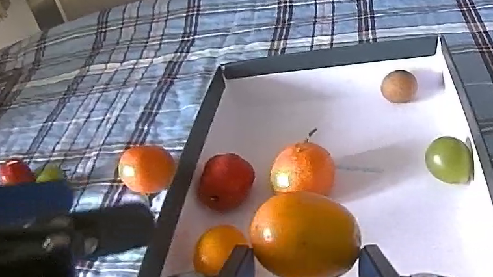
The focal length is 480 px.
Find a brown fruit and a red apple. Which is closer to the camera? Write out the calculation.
Brown fruit: pixel (399, 86), depth ≈ 34.2 cm
Red apple: pixel (226, 181), depth ≈ 28.5 cm
Depths: 28.5 < 34.2
Answer: red apple
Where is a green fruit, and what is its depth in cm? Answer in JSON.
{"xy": [449, 160], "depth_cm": 26.9}
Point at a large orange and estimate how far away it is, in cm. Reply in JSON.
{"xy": [304, 237], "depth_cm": 14.1}
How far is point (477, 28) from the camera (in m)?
0.42
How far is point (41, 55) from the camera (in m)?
0.57
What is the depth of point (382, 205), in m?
0.28
